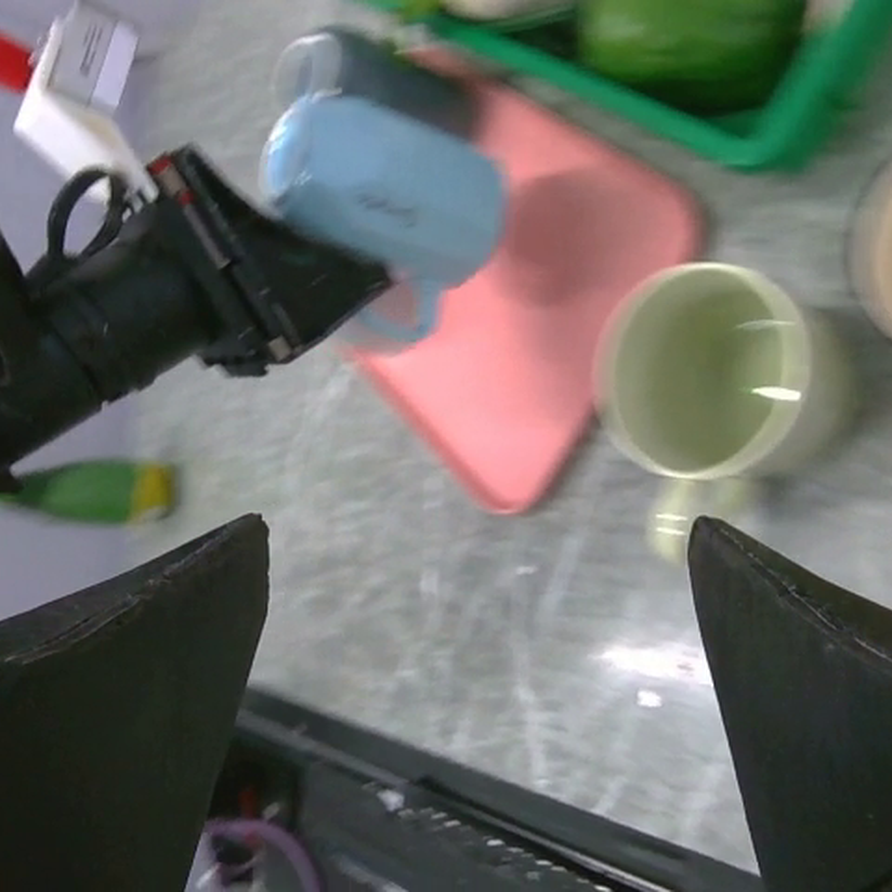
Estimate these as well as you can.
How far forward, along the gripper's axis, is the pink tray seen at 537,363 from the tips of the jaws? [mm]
Roughly 247 millimetres ahead of the tips.

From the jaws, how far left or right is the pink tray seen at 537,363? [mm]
Something like 24 millimetres to the right.

